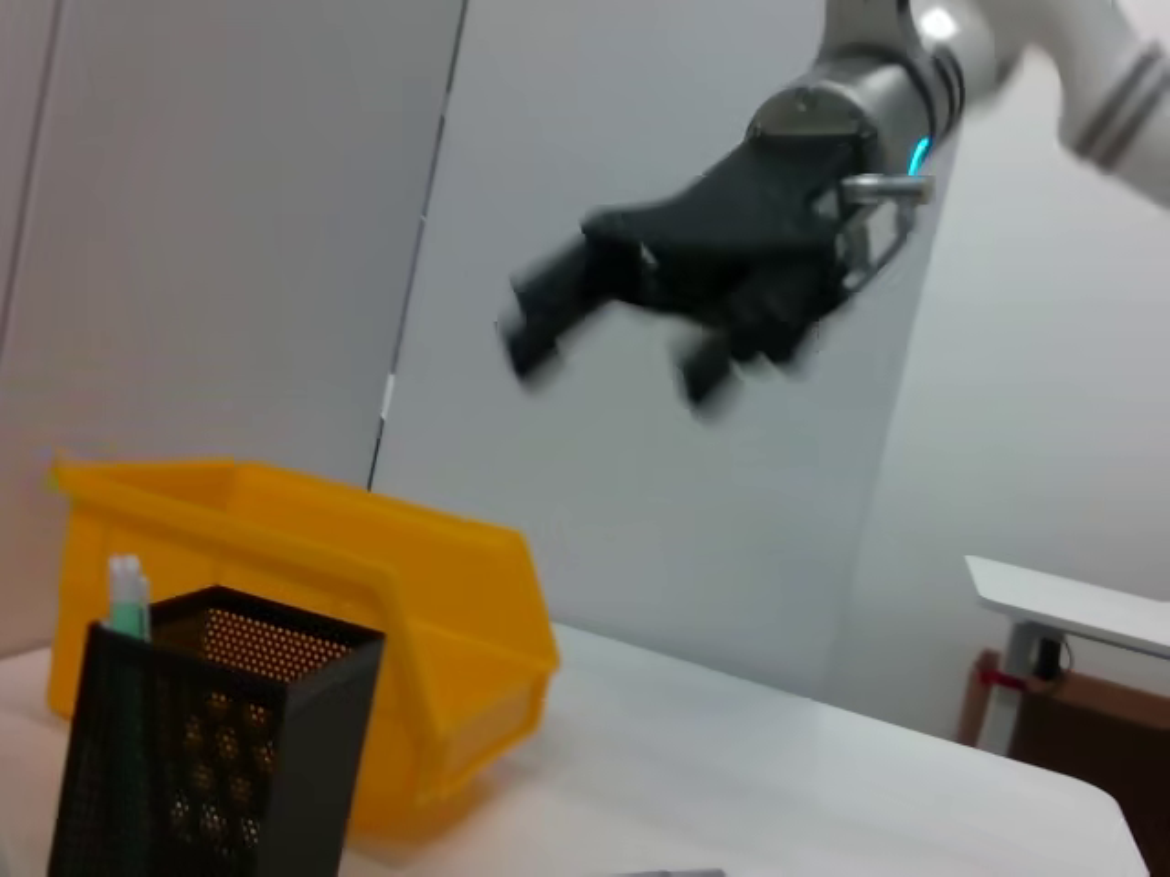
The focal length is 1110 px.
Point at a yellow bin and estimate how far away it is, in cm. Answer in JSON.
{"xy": [445, 583], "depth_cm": 58.7}
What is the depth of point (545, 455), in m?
0.903
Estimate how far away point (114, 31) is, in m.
0.576
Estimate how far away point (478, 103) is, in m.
0.905
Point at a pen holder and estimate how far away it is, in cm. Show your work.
Pixel: (216, 740)
Edge pixels: (73, 721), (358, 769)
Size in pixels = √((358 − 73)² + (769 − 721)²) = 289 px
Real size ≈ 9.6 cm
Distance from the camera = focal length × real size / size in pixels = 1110 × 9.6 / 289 = 36.9 cm
